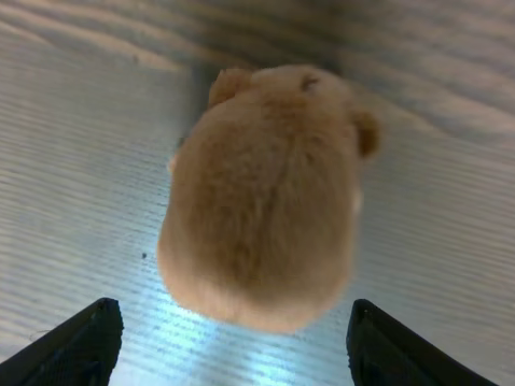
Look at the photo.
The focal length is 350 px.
the brown plush animal lateral offset from the fingertips ... 0.4in to the right.
the brown plush animal forward distance from tips along the tool axis ... 1.0in.
up/down move to align with the brown plush animal (tool frame) ... 0.4in up.
